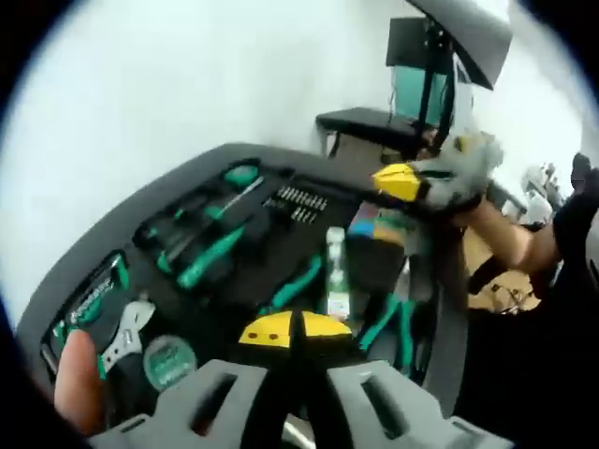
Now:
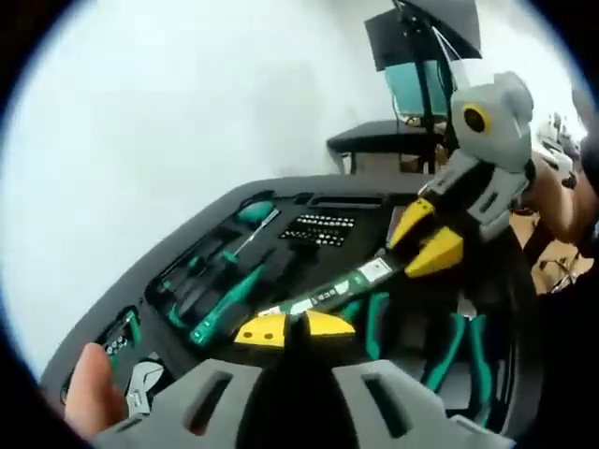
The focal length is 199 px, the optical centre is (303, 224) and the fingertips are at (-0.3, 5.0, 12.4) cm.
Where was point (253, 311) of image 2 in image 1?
[236, 264]
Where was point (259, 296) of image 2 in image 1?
[241, 253]
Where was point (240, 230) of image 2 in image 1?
[225, 190]
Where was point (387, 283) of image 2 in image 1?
[345, 262]
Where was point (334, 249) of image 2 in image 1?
[306, 225]
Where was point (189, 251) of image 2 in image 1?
[175, 202]
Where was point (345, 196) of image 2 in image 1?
[323, 180]
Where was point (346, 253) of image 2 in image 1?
[316, 230]
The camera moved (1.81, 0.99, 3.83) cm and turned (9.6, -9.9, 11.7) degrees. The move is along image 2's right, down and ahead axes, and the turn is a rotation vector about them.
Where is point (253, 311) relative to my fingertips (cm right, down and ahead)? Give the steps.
Same point in image 1: (236, 264)
Lens distortion: small
Corrected for the turn = (236, 264) rotated by (-9.6, 9.9, -11.7) degrees = (283, 308)
Shift in x = 283 − 253 = 30 px
Pixels from centre = 283 − 303 = -20 px
Depth = (focal length × move right − pixels from centre × move ahead) / shift = (199 × 1.81 − (-20) × 3.83) / 30 = (360.19 − (-76.6)) / 30 = 436.79 / 30 = 14.6 cm
Right of the camera ≈ -4.1 cm
Down from the camera ≈ 7.0 cm
From the fingertips = (right, down, depth) − fingertips = (-4.1, 7.0, 14.6) − (-0.3, 5.0, 12.4) = (-3.8, 2.0, 2.2) cm
Would closing now pinch that exact spot? no
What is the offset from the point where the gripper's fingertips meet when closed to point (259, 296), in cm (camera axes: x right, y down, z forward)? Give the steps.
Same point in image 1: (241, 253)
Lens distortion: small
Corrected for the turn = (241, 253) rotated by (-9.6, 9.9, -11.7) degrees = (286, 295)
Shift in x = 286 − 259 = 27 px
Pixels from centre = 286 − 303 = -17 px
Depth = (focal length × move right − pixels from centre × move ahead) / shift = (199 × 1.81 − (-17) × 3.83) / 27 = (360.19 − (-65.11)) / 27 = 425.3 / 27 = 15.8 cm
Right of the camera ≈ -3.7 cm
Down from the camera ≈ 6.1 cm
From the fingertips = (right, down, depth) − fingertips = (-3.7, 6.1, 15.8) − (-0.3, 5.0, 12.4) = (-3.4, 1.1, 3.4) cm
Would closing now pinch that exact spot? no
